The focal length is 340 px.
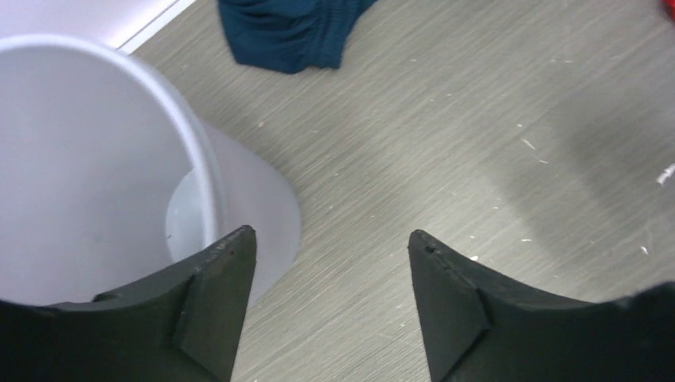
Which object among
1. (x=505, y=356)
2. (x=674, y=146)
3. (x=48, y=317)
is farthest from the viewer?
(x=674, y=146)

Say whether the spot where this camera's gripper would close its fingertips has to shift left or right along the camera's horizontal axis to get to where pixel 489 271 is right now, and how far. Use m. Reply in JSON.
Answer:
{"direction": "right", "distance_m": 0.045}

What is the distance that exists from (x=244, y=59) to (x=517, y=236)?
1.360 ft

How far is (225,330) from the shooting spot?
4.28 inches

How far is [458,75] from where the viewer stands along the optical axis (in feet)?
1.402

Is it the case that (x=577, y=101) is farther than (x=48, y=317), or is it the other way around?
(x=577, y=101)

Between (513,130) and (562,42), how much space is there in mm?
121

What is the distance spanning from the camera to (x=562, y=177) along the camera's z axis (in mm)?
402

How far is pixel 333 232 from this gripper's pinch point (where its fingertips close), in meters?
0.292

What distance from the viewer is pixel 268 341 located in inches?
17.49

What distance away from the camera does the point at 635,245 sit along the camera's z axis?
15.21 inches

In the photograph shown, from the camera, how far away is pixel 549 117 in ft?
1.340

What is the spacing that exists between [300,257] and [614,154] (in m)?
0.394

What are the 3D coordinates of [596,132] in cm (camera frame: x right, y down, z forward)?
(30.4, -7.1, 39.9)

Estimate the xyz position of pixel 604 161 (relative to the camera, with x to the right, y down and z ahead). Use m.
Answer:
(0.311, -0.037, 0.396)

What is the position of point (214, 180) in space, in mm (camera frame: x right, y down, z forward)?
(-66, -7, 184)

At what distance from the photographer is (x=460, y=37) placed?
0.430 meters

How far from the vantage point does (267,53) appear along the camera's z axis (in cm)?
44.3

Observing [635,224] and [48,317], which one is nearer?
[48,317]

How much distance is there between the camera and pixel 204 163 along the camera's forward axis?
0.179 m

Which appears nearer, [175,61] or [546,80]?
[546,80]

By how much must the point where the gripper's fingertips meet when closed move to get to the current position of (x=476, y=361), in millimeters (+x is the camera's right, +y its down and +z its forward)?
(34, 21, -71)

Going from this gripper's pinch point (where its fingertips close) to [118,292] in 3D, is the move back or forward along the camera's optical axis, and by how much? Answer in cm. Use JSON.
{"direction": "back", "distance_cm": 7.1}

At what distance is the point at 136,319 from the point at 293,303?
400mm

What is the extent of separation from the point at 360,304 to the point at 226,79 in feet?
1.156

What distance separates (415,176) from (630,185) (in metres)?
0.242

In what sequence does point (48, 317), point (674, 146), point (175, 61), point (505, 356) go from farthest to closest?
point (175, 61)
point (674, 146)
point (505, 356)
point (48, 317)
